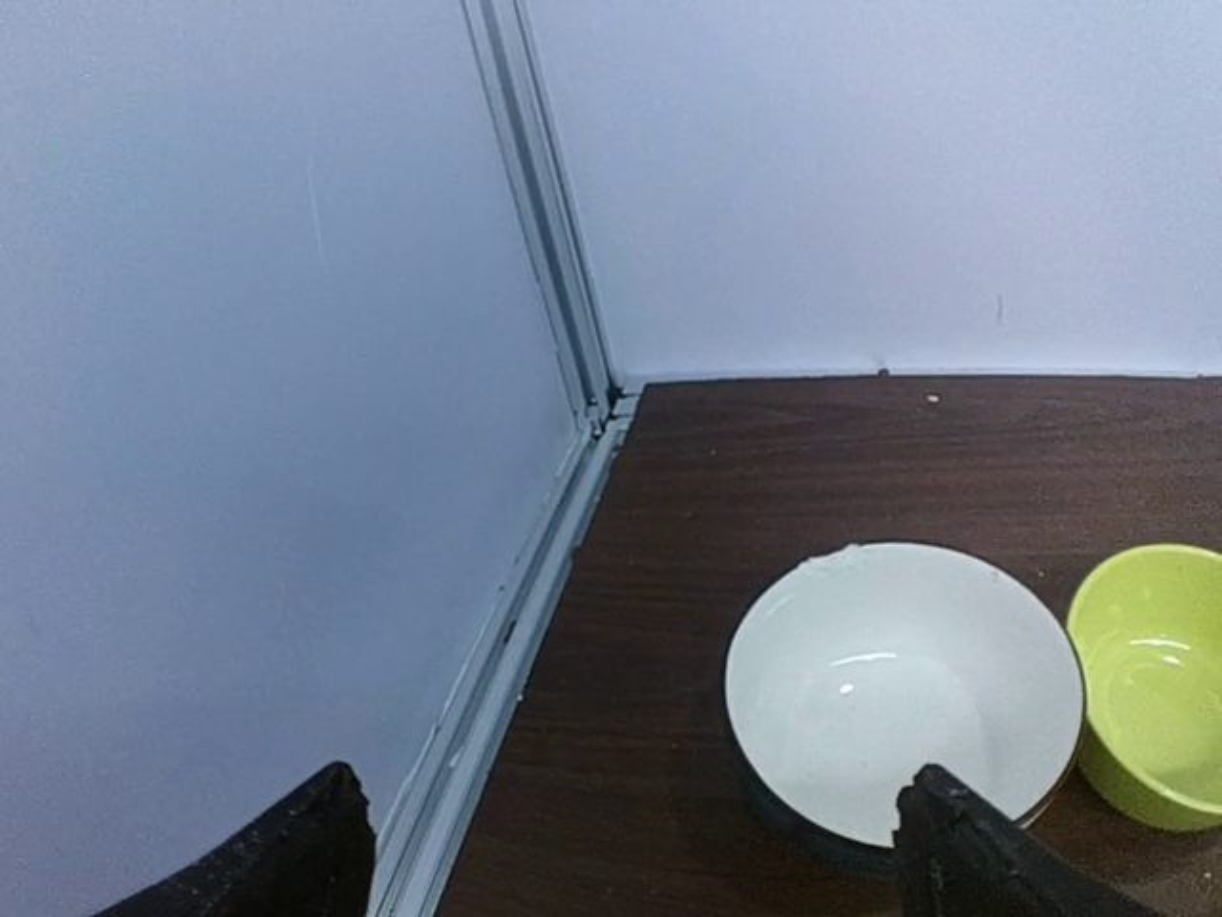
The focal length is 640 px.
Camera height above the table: 8.8 inches.
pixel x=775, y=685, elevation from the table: 1.5 inches.
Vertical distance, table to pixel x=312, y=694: 1.9 inches.
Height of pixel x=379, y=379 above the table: 4.7 inches.
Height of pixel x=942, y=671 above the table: 0.9 inches.
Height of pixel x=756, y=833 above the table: 0.0 inches.
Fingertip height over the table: 5.1 inches.
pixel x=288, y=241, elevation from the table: 7.7 inches.
